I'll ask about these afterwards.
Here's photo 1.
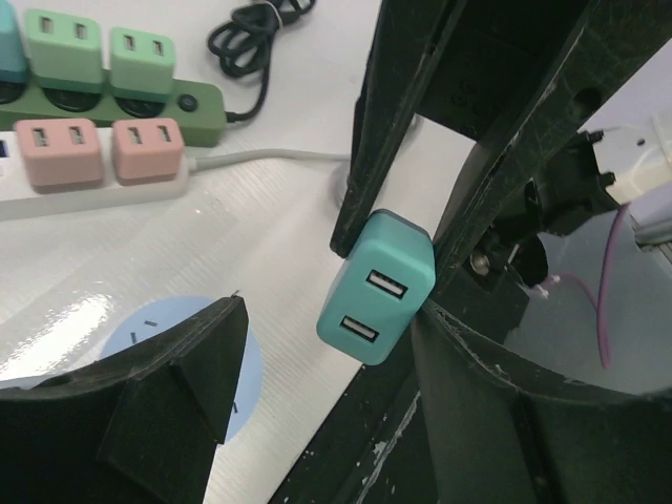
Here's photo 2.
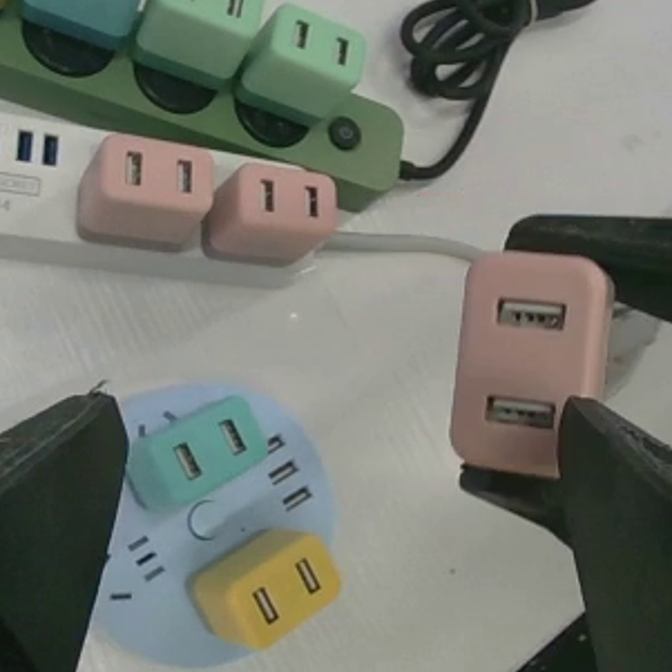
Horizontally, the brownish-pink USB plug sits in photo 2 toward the right.
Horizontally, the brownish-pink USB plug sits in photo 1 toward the left.
